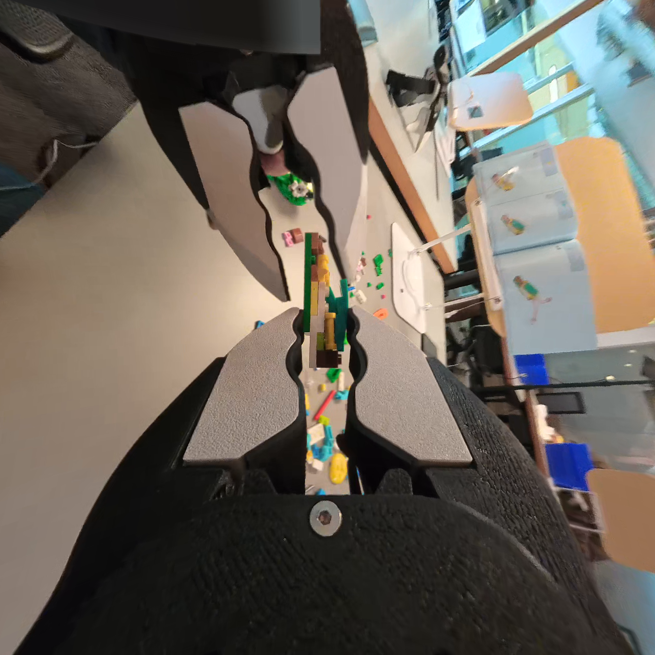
What's the depth of the point at 135,258 in this frame (centimeters)? Answer: 19.5 cm.
What's the depth of the green-plated lego build at 319,301 in this frame (centimeters)? Answer: 12.7 cm.
What's the depth of the point at 385,342 in this frame (centimeters)? Answer: 10.0 cm.
What's the depth of the point at 610,496 in this frame (centimeters)? Answer: 117.0 cm.
What's the depth of the point at 510,200 in this frame (centimeters)? Answer: 50.1 cm.
What's the depth of the point at 620,558 in this frame (centimeters)? Answer: 109.8 cm.
What's the camera's distance to the point at 244,462 (centimeters)? Answer: 6.2 cm.
Could you estimate how far the point at 392,310 is from the camera (centimeters)? Answer: 52.5 cm.
